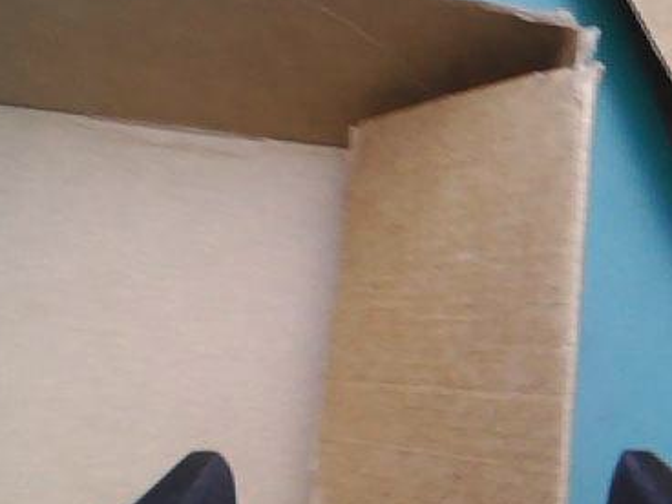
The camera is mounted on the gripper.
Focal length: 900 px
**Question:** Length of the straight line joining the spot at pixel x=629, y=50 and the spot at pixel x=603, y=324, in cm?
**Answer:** Approx. 10.4cm.

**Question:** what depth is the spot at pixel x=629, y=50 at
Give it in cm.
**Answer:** Approx. 33.5cm.

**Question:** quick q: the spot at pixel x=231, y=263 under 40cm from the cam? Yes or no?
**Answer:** Yes.

